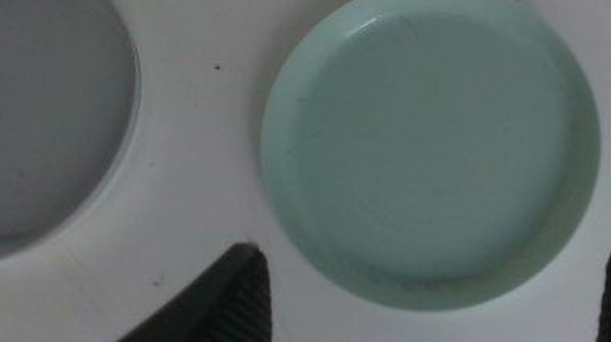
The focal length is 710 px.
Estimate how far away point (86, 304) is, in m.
0.395
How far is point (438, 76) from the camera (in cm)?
40.7
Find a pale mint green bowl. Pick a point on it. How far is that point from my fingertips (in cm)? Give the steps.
Where the fingertips would meet: pixel (429, 299), depth ≈ 11.9 cm
Pale mint green bowl: pixel (430, 142), depth ≈ 39.6 cm
Forward = object depth − fingertip depth = 39.6 − 11.9 = 27.7 cm
Right of the fingertips ≈ 1.7 cm
Down from the fingertips ≈ -1.3 cm
Straight-line distance = √(forward² + right² + down²) = √(27.7² + 1.7² + (-1.3)²) = 27.8 cm
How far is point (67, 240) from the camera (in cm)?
40.8
